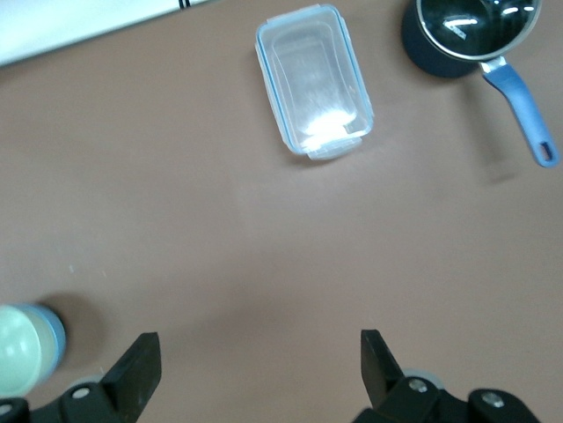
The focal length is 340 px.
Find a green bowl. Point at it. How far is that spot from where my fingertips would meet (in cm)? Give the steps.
Where the fingertips would meet: pixel (261, 337), depth ≈ 16.4 cm
Green bowl: pixel (16, 351), depth ≈ 50.2 cm
Ahead = object depth − fingertip depth = 50.2 − 16.4 = 33.8 cm
Right of the fingertips ≈ -38.7 cm
Down from the fingertips ≈ 14.6 cm
Distance = √(ahead² + right² + down²) = √(33.8² + (-38.7)² + 14.6²) = 53.4 cm
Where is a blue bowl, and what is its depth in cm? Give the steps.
Pixel: (58, 338)
Edges: (32, 304), (32, 388)
Size in pixels = 388 − 304 = 84 px
Actual size ≈ 12.2 cm
Depth = focal length × actual size / size in pixels = 340 × 12.2 / 84 = 49.4 cm
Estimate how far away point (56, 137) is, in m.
0.584
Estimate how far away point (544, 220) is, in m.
0.565
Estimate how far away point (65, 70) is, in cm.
58.1
